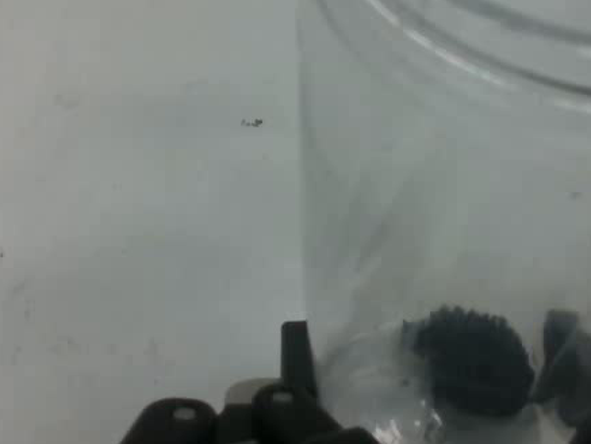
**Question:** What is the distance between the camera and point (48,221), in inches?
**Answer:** about 10.4 in

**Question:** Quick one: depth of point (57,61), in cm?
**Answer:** about 30.4 cm

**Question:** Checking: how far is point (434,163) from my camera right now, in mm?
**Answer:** about 265 mm

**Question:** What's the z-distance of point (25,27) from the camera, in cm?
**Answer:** about 31.5 cm

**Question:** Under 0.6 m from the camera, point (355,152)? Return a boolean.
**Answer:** true

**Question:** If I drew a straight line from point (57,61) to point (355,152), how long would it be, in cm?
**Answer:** about 11.9 cm

